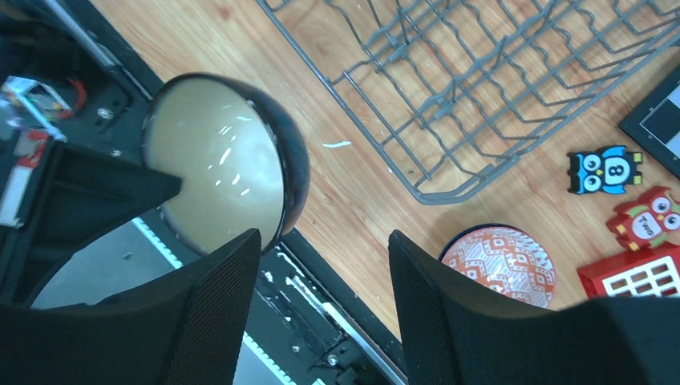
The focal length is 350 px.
Guess how far pixel x=468, y=209 is from the lens. Answer in cm. A rough figure will do.
About 42 cm.
Quick one: depth of pixel x=486, y=204? Answer in cm. A rough figure will do.
About 42 cm.
Determine the additional camera distance of pixel x=78, y=89 over pixel x=230, y=92. Answer in cm. A rough figure will do.
About 22 cm.
Please tell me the depth of pixel x=67, y=38 as seen from the camera. Answer in cm. A rough figure will do.
About 42 cm.
From where this photo was taken, how far away is pixel x=159, y=274? Answer in cm. A rough figure will do.
About 47 cm.
